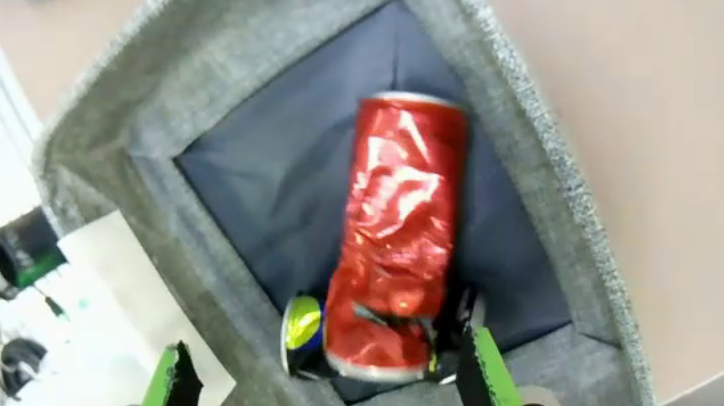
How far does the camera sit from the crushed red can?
The distance from the camera to the crushed red can comes out to 20.1 cm.
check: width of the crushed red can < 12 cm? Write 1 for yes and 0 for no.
1
